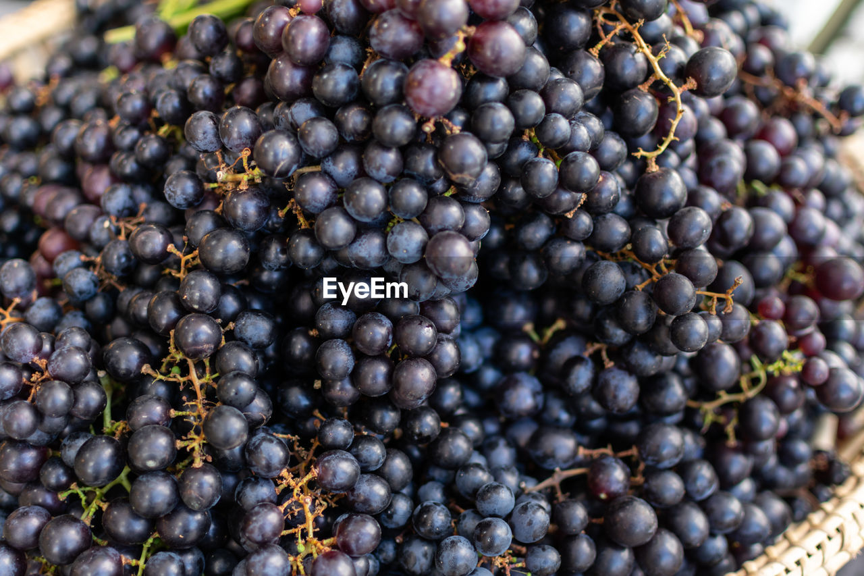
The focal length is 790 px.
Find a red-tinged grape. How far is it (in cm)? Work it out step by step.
Location: (432, 88)
Edge pixels: (412, 65), (451, 109)
Apparent size = √((451 - 412)² + (109 - 65)²) = 59 px
Physical size ≈ 1.6 cm
Depth = focal length · physical size / apparent size = 790 · 1.6 / 59 = 21.4 cm
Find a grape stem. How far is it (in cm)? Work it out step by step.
Location: (576, 471)
Edge pixels: (524, 491), (634, 446)
Apparent size = √((634 - 524)² + (491 - 446)²) = 119 px
Physical size ≈ 4.1 cm
Depth = focal length · physical size / apparent size = 790 · 4.1 / 119 = 27.2 cm
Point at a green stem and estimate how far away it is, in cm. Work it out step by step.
Location: (104, 491)
Edge pixels: (81, 517), (130, 470)
Apparent size = √((130 - 81)² + (517 - 470)²) = 68 px
Physical size ≈ 2.1 cm
Depth = focal length · physical size / apparent size = 790 · 2.1 / 68 = 24.4 cm
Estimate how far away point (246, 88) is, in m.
0.269
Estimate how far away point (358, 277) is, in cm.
24.6
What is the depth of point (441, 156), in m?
0.223
